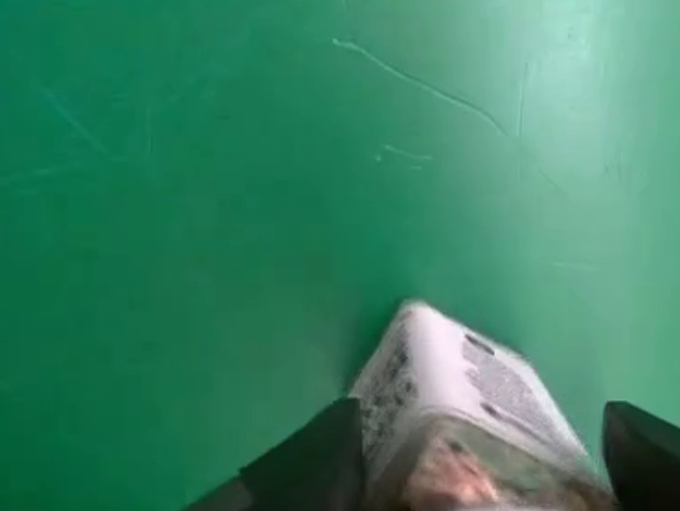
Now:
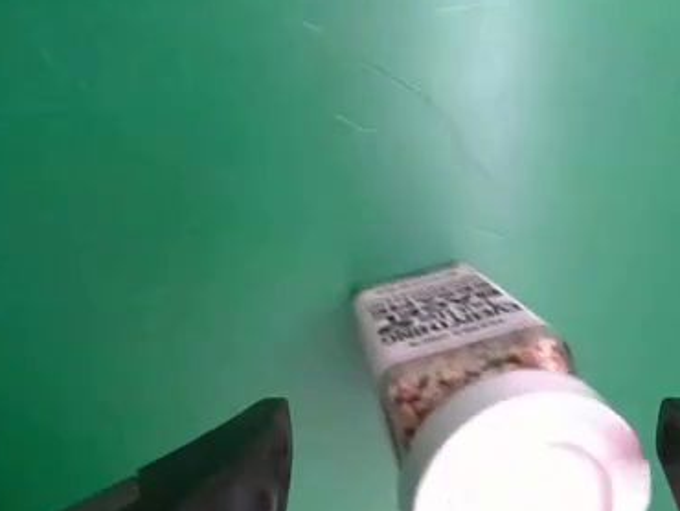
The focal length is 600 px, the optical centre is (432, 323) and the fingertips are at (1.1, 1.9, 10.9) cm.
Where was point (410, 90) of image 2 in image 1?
[469, 107]
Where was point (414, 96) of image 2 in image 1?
[473, 112]
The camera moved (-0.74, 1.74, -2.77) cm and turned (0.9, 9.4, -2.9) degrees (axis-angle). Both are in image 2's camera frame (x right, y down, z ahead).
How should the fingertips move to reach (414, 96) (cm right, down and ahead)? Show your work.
In image 1: (473, 112)
Lens distortion: small
With the camera's turn undone = (473, 112) rotated by (-0.9, -9.4, 2.9) degrees = (385, 122)
Parallax in x = 385 - 414 = -29 px
Pixels from centre = 385 - 432 = -47 px
Depth = (focal length · move right - pixels from centre · move ahead) / parallax = (600 · (-0.74) - (-47) · (-2.77)) / (-29) = (-444 - 130.19) / (-29) = -574.19 / (-29) = 19.8 cm
Right of the camera = (x - centre x) · depth / focal length = (414 - 432) · 19.8 / 600 = -0.6 cm
Down from the camera = (y - centre y) · depth / focal length = (96 - 323) · 19.8 / 600 = -7.5 cm
Offset = (right, down, depth) - fingertips = (-0.6, -7.5, 19.8) - (1.1, 1.9, 10.9) = (-1.7, -9.4, 8.9) cm
Between the fingers? no
